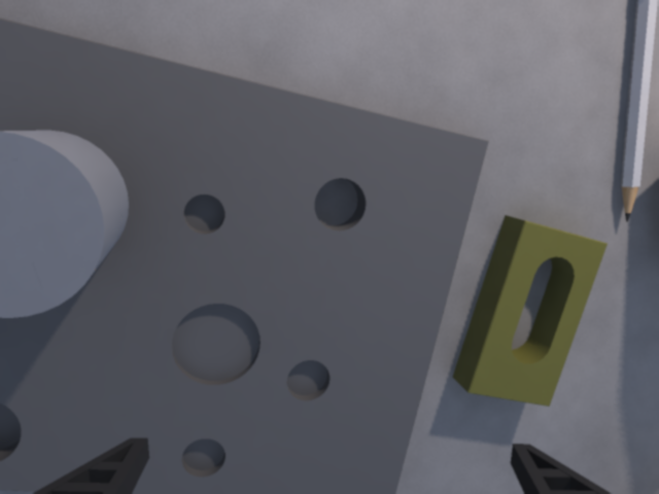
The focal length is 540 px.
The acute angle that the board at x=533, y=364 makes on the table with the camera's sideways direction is 74 degrees.
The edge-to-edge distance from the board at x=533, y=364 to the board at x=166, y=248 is 2 cm.
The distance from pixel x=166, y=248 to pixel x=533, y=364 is 18 cm.
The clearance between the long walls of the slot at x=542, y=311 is 2 cm.
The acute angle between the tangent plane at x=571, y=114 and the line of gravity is 90 degrees.
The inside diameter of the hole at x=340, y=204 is 2 cm.
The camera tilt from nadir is 18 degrees.
